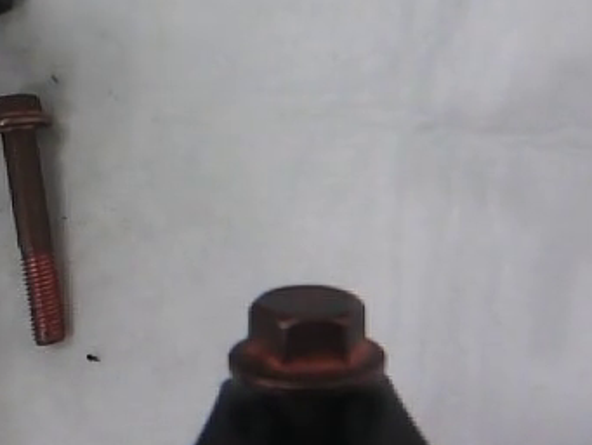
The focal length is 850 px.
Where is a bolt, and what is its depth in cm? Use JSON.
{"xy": [14, 117], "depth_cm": 24.7}
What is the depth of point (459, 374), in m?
0.242
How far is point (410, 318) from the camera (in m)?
0.245
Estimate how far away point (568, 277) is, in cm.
23.9
